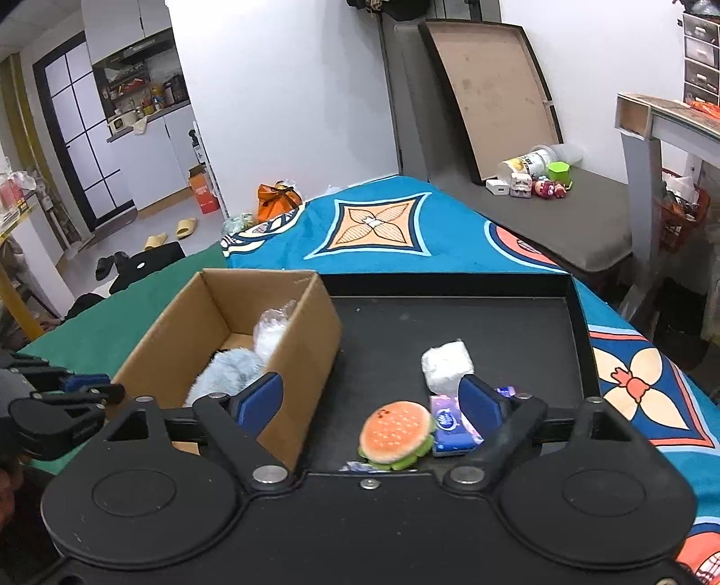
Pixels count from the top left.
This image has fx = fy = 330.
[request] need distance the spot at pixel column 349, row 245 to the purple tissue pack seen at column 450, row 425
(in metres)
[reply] 0.343
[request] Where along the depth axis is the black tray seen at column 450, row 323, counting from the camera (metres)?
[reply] 0.352
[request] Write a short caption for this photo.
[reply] A robot gripper faces a tabletop set with a cardboard box and a black tray of small items.
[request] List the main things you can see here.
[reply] Cardboard box, black tray, toy burger, purple packet, white bundle, patterned cloth, gripper, bench, kitchen
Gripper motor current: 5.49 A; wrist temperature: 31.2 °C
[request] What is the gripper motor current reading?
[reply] The gripper motor current is 5.49 A.
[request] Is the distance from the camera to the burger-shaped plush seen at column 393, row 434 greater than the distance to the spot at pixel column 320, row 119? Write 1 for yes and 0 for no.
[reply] 0
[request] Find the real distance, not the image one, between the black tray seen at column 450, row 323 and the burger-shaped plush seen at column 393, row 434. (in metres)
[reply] 0.152
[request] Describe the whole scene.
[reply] A black gripper reaches over a surface covered with green and blue patterned cloth, where an open cardboard box sits beside a shallow black tray. Small soft-looking items lie in both containers. Behind them are a grey bench with a few objects on it, white walls and a kitchen area with a gridded door nearby.
